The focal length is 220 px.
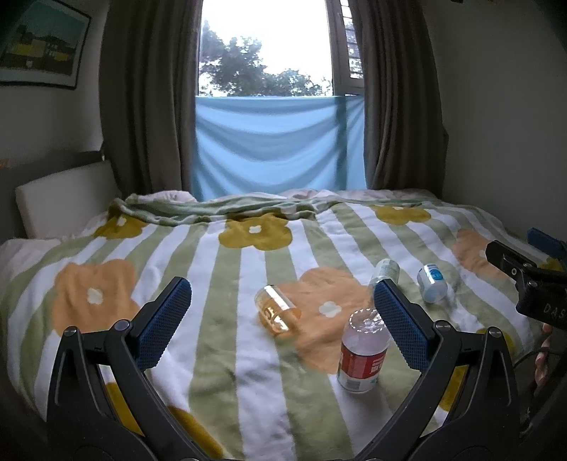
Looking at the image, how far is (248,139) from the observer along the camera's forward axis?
1.171 m

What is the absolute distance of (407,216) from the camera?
778 millimetres

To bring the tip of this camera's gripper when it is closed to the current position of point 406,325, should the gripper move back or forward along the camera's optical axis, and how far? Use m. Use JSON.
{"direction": "back", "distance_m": 0.056}

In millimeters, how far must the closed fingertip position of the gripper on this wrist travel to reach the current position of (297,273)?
431

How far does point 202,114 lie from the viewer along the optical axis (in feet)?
3.571

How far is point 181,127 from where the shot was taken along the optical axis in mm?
1013

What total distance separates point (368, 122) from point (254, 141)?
0.735 meters

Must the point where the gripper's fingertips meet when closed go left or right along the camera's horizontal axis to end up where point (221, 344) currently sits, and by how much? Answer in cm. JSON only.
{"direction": "left", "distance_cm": 10.8}

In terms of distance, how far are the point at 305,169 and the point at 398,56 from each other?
1.108m

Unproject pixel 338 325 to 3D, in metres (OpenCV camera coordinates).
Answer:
(0.111, 0.197, 0.386)

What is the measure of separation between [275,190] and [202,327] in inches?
39.34

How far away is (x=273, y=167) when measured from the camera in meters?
1.246

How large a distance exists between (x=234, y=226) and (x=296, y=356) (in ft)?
1.796

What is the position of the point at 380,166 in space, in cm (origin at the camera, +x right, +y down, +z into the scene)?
(64.6, -38.1, 128.6)

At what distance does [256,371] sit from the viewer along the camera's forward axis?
0.289 meters

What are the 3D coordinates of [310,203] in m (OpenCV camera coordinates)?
(0.120, -0.088, 0.901)

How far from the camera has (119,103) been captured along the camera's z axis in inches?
32.88

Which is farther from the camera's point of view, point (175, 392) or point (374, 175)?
point (374, 175)

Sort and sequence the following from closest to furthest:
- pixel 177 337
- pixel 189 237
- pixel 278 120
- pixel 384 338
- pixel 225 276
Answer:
pixel 384 338
pixel 177 337
pixel 225 276
pixel 189 237
pixel 278 120

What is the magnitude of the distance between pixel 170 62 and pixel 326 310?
133.9 centimetres

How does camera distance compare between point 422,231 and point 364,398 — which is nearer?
point 364,398

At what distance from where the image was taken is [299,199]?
3.193 feet

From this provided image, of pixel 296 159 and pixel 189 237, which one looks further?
pixel 296 159

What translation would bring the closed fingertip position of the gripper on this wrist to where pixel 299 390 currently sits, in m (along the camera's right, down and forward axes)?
(0.028, 0.216, 0.129)

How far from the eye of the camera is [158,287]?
0.464 m

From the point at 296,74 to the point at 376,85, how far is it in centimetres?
52.6

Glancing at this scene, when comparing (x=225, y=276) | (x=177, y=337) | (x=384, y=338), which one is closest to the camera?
(x=384, y=338)
